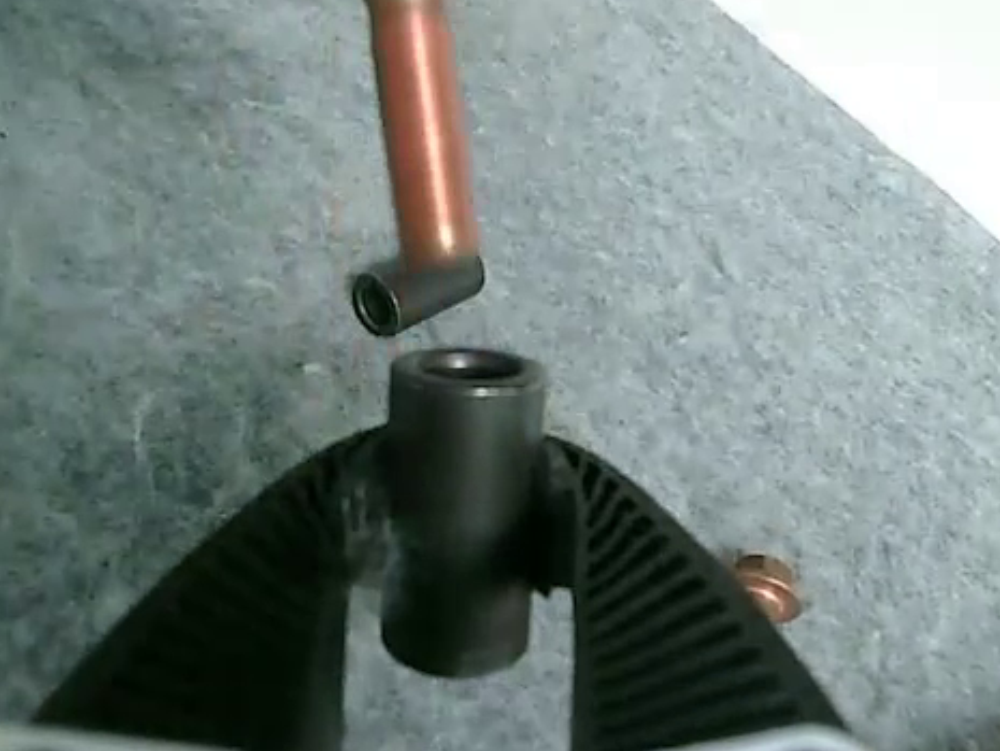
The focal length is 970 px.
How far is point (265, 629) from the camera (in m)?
0.09
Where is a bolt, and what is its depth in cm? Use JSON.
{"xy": [770, 579], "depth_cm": 23.3}
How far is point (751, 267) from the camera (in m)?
0.34
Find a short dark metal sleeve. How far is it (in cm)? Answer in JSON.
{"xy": [463, 433], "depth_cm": 11.3}
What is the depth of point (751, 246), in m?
0.35
